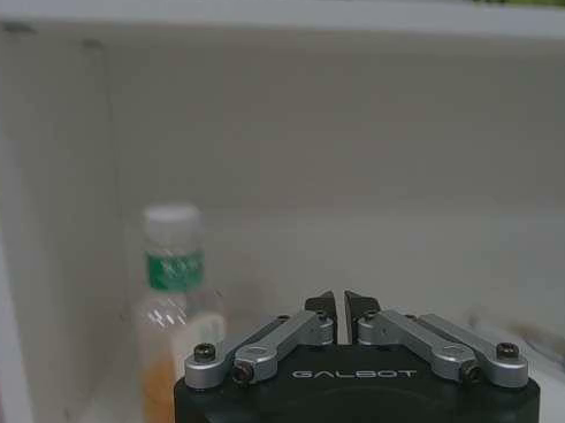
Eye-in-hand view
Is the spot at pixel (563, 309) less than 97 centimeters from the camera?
Yep.

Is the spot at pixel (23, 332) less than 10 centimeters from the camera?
Nope.

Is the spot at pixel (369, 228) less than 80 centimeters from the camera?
Yep.

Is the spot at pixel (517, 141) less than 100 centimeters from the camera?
Yep.

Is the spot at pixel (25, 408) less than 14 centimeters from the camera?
Nope.

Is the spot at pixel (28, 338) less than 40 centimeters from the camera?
Yep.

